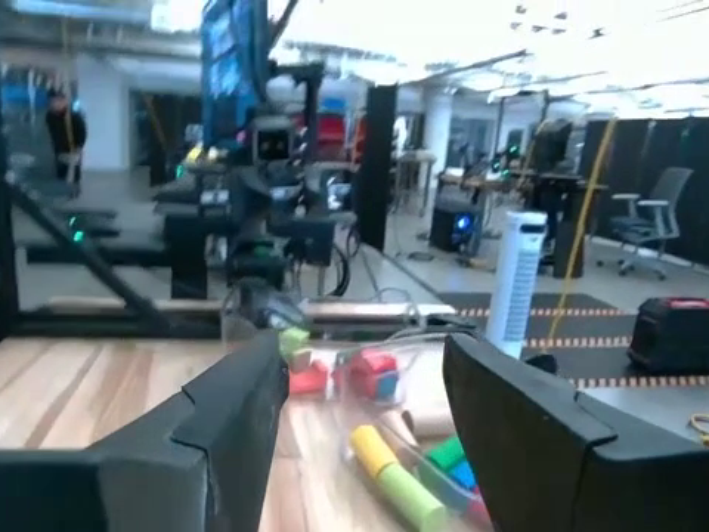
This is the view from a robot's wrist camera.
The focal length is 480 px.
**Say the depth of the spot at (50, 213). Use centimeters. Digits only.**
67.8

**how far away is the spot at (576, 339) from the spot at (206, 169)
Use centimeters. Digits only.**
333.4

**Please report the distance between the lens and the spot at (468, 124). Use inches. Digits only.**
216.5

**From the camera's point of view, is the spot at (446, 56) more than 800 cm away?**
No.

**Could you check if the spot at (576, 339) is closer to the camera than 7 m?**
Yes.

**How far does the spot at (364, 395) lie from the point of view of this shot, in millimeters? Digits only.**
620

